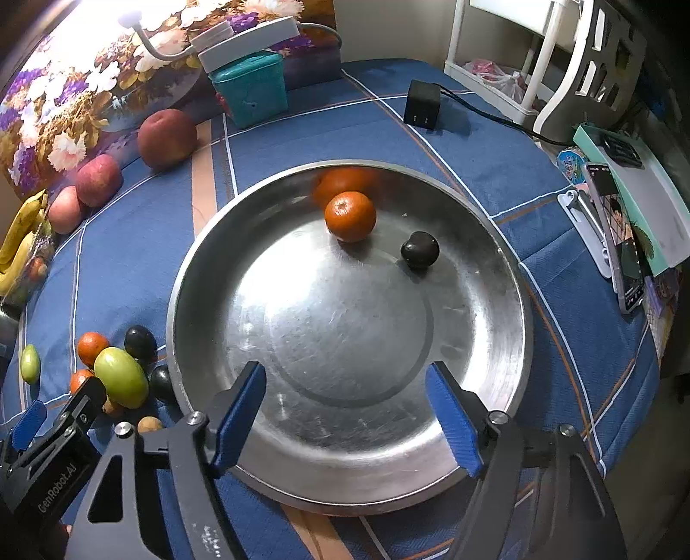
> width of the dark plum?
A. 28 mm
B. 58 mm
A
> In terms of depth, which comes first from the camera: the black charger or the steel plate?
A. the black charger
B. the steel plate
B
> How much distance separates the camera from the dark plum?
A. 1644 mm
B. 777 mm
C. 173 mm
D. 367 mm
C
